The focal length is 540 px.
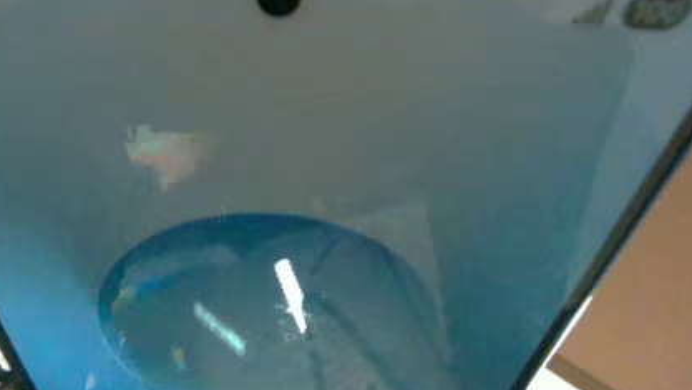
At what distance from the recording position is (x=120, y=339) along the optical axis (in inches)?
3.01

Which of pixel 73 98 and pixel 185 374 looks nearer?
pixel 73 98

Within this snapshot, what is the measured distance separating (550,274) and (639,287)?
880 mm

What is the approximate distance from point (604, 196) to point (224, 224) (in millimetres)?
47

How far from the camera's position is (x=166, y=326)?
0.076 meters

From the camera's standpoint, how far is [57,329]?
75 mm

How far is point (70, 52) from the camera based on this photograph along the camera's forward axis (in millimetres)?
56

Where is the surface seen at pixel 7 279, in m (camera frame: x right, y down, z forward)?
(-0.047, 0.012, 0.069)

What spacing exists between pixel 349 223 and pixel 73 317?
0.140ft

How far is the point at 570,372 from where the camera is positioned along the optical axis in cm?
91.7

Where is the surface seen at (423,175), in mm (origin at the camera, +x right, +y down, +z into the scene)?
(9, -2, 68)

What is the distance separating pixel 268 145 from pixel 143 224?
0.066 ft

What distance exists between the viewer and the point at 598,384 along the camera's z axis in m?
0.909

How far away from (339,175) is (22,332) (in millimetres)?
53

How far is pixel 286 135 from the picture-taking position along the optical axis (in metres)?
0.064

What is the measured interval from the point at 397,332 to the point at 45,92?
0.187 feet

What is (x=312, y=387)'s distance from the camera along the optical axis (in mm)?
84

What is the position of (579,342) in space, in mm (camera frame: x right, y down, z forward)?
(364, 234, 890)

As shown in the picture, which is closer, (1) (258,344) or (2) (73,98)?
(2) (73,98)

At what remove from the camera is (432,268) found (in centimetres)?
7.5
